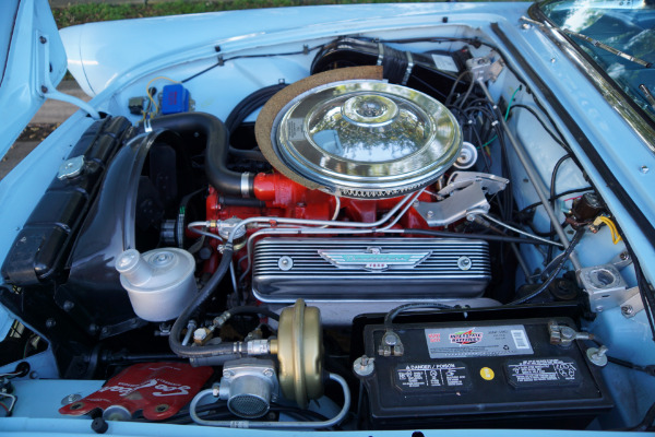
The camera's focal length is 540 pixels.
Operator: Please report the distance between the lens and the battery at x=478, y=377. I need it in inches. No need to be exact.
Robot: 30 in
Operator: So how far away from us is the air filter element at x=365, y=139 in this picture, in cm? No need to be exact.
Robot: 97 cm
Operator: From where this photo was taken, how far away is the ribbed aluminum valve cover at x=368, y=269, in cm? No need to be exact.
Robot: 92 cm
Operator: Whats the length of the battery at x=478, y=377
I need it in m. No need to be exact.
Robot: 0.35 m
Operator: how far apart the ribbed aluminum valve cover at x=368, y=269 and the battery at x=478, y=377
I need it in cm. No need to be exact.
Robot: 26 cm
